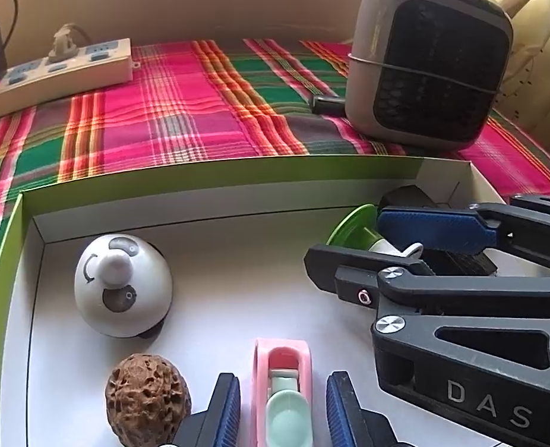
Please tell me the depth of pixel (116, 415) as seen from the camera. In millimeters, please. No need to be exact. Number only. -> 88
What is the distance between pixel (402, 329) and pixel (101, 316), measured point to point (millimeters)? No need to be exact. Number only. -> 101
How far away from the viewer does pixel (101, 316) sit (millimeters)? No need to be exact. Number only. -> 118
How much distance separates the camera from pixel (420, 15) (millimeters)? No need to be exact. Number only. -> 191
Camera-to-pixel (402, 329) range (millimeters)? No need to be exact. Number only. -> 75
